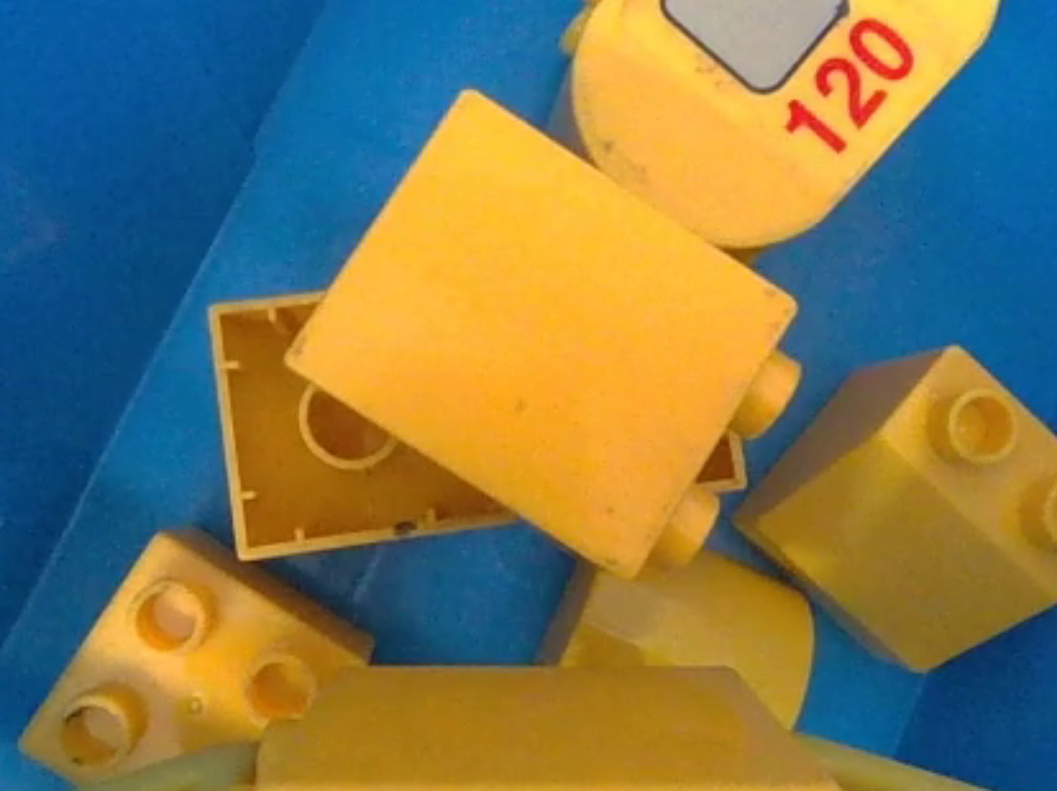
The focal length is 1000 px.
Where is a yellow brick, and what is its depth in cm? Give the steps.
Pixel: (940, 515)
Edge pixels: (821, 412), (1042, 611)
Size in the image = sqrt((1042 - 821)^2 + (611 - 412)^2) = 297 px
Real size ≈ 3.8 cm
Depth = focal length * real size / size in the image = 1000 * 3.8 / 297 = 12.8 cm
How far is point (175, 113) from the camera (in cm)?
11.7
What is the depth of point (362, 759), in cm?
6.6
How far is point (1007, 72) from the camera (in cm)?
15.8
